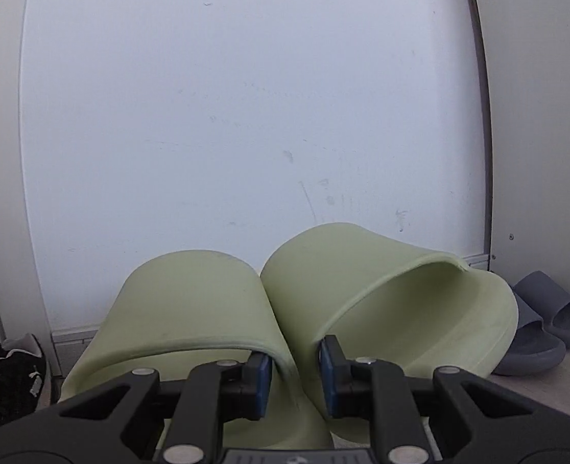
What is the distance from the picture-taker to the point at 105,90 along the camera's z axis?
433 mm

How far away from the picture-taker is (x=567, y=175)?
49.5 centimetres

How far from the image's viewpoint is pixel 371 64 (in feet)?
1.819

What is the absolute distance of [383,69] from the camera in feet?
1.845

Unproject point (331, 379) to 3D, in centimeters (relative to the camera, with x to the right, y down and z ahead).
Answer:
(1.2, 3.8, 9.4)

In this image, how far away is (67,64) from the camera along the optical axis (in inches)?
15.99

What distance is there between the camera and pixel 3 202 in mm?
397

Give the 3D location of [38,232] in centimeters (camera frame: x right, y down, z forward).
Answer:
(-32.0, -0.2, 42.2)

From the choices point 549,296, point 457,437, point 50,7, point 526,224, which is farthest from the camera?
point 526,224

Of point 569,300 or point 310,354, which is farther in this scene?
point 569,300

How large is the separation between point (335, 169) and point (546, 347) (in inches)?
15.26

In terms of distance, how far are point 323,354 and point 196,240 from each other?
0.414 meters

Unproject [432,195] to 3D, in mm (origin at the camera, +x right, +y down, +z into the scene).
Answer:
(253, -64, 622)

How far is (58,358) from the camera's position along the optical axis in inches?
17.45

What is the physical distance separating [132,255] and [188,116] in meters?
0.196

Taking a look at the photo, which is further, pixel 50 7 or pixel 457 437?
pixel 50 7

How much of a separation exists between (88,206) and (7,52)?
247mm

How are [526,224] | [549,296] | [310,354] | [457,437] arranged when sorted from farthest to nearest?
[526,224], [549,296], [310,354], [457,437]

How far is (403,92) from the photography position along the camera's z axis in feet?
1.902

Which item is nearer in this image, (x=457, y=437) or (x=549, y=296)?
(x=457, y=437)

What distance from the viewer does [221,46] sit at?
1.565 ft

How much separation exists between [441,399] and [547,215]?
0.629 meters

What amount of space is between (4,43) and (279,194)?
1.481 ft
